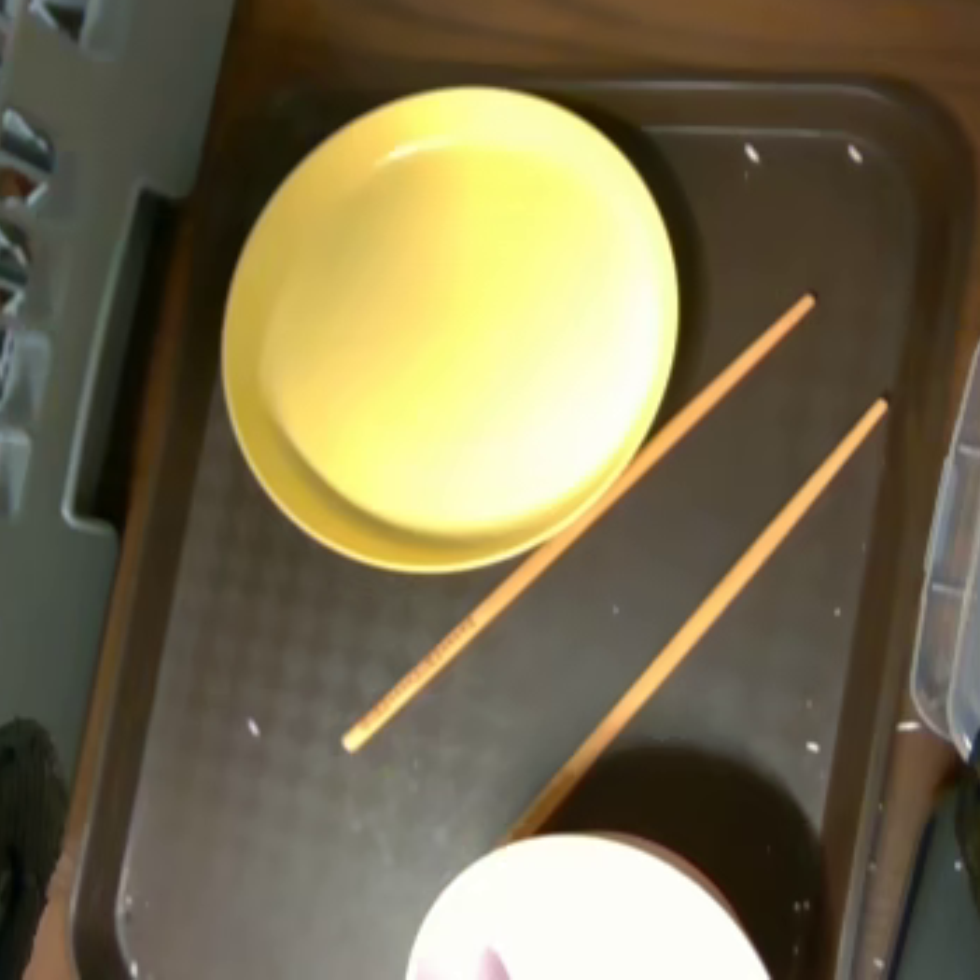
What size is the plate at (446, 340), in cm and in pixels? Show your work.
True size: about 18.5 cm
Edges: (450, 91), (450, 569)
Apparent size = 569 - 91 = 478 px
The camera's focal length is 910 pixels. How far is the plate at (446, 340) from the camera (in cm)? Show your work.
Distance = focal length * true size / apparent size = 910 * 18.5 / 478 = 35.2 cm
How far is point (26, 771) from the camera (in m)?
0.089
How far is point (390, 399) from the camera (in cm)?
36.4
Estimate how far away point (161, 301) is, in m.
0.408
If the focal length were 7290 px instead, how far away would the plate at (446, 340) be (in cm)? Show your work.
Distance = focal length * true size / apparent size = 7290 * 18.5 / 478 = 282.1 cm
